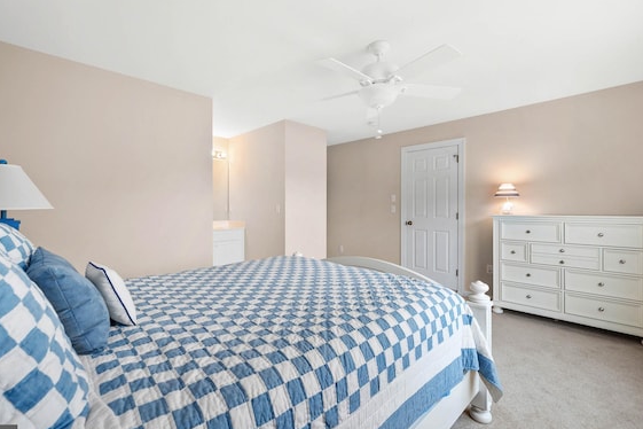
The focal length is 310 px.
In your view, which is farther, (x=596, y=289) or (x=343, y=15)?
(x=596, y=289)

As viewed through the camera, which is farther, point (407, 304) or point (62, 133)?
point (62, 133)

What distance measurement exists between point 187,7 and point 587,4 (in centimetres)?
232

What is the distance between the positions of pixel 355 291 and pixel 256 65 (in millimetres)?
1974

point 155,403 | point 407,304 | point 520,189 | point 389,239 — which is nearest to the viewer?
point 155,403

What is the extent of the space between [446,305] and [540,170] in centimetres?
281

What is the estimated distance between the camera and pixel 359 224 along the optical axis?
5.28 metres

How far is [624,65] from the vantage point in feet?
8.74

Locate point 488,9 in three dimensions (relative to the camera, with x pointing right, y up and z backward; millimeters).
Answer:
(981, 1210, -1838)

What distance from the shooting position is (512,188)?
356cm

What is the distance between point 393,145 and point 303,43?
2.92 meters

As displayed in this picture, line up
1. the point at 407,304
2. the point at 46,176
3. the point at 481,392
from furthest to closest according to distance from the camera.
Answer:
the point at 46,176
the point at 481,392
the point at 407,304

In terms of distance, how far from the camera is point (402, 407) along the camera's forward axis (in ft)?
4.07

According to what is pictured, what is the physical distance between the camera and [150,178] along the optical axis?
2783 mm

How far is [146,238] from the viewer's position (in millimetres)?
2761

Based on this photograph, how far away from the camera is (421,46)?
7.27ft

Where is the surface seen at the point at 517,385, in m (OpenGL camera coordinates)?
(1.27, -1.11, -2.11)

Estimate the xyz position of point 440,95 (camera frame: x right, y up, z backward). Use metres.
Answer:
(0.92, 0.92, -2.41)

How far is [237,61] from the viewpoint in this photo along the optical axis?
2397 millimetres

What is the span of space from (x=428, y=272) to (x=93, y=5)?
4479mm

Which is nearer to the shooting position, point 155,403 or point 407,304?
point 155,403

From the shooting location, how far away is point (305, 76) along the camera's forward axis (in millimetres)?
2674

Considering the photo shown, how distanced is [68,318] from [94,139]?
2.16m
